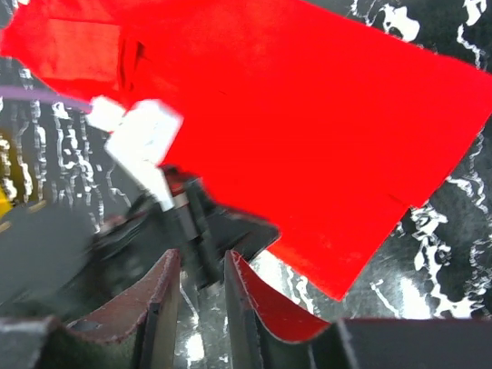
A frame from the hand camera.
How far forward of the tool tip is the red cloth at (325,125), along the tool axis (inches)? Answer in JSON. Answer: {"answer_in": 8.0}
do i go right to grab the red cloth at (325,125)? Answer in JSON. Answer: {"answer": true}
